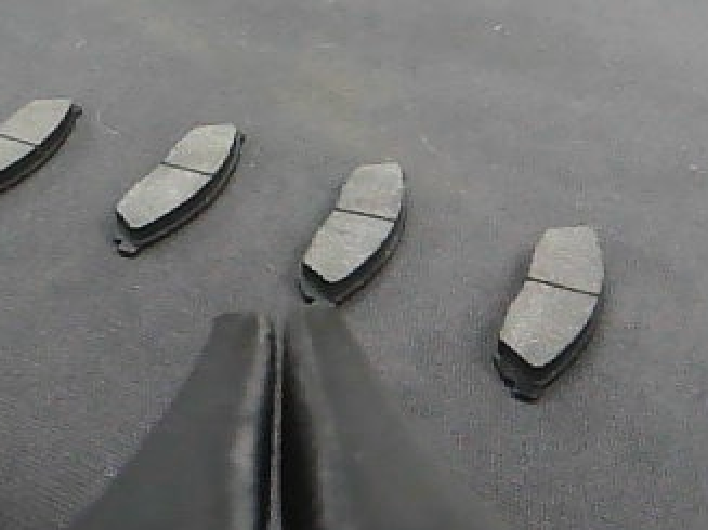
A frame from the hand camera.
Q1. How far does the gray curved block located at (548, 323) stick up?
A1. It stands 1.5 cm high.

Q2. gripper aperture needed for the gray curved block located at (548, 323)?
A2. I'd put it at 3.3 cm.

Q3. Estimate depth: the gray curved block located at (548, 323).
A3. 46.8 cm from the camera.

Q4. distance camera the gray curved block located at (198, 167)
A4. I'd say 57.2 cm.

